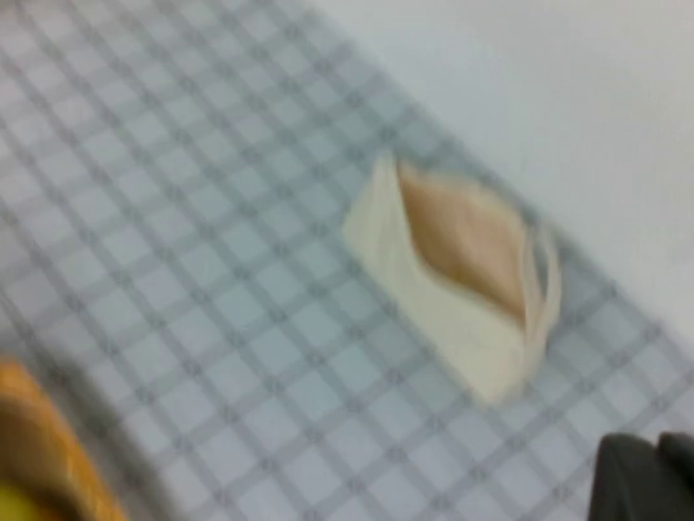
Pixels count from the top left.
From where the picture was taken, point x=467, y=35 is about 0.588 m away.
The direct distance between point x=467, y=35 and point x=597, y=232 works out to 0.180 m.
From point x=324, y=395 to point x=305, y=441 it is 0.035 m.
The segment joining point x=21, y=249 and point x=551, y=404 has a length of 0.396 m.
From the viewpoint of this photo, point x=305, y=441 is 0.523 m away.
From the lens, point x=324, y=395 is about 0.539 m away.
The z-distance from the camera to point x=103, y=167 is 0.596 m.
